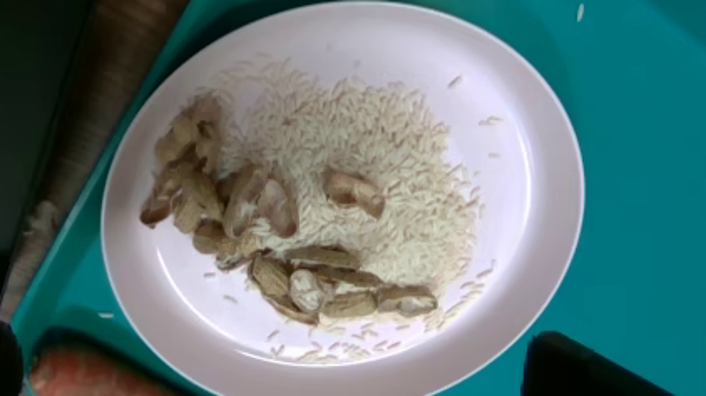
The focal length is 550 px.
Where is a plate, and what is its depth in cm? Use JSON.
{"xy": [203, 319], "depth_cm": 24.1}
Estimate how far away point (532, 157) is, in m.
0.21
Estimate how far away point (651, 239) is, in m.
0.24
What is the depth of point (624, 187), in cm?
23.1
